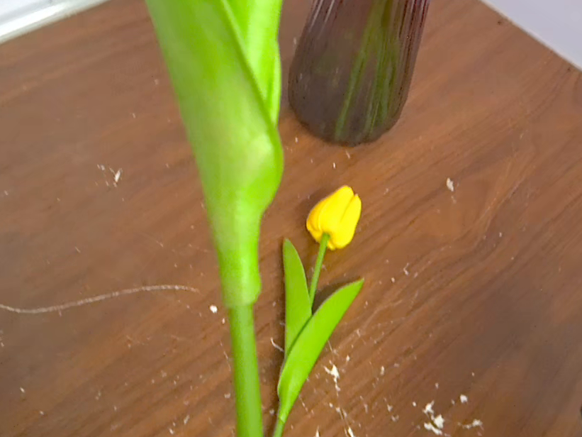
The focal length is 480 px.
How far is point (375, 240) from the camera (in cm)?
38.1
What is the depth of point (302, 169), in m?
0.41
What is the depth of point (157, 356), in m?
0.32
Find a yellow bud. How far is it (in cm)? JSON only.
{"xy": [334, 218], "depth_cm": 35.5}
